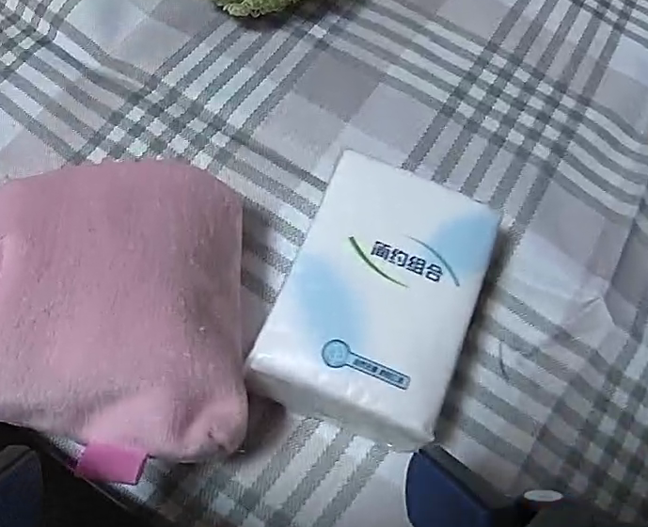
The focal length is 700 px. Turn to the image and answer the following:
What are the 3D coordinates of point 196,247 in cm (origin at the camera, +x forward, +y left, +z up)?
(17.2, 3.2, 0.4)

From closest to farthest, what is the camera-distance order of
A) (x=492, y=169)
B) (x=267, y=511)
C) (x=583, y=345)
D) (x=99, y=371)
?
(x=99, y=371) < (x=267, y=511) < (x=583, y=345) < (x=492, y=169)

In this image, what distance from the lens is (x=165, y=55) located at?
248 millimetres

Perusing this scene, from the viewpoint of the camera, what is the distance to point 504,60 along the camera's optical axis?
10.10 inches

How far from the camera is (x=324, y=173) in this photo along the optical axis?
228 mm

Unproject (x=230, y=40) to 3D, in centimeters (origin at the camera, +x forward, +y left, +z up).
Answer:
(25.3, 3.3, 8.4)

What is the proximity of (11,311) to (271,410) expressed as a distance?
0.078 metres

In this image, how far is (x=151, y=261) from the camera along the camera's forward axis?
0.164 metres

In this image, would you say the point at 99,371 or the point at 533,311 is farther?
the point at 533,311

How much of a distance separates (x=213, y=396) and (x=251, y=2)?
0.483ft

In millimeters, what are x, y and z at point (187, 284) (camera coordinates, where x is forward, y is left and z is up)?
(166, 33, -5)

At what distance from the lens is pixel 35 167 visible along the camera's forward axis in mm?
222

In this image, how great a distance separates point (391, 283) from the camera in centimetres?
18.3

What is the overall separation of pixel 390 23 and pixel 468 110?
1.91 inches

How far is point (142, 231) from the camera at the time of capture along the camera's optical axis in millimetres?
166

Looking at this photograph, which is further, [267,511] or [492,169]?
[492,169]

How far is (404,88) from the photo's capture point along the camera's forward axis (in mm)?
246

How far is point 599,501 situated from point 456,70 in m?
0.157

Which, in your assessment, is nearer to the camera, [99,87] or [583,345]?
[583,345]

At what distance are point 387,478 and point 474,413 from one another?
3.2 cm

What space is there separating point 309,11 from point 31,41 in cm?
11.0

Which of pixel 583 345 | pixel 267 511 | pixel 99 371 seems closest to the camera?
pixel 99 371

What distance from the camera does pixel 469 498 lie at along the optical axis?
0.112 meters
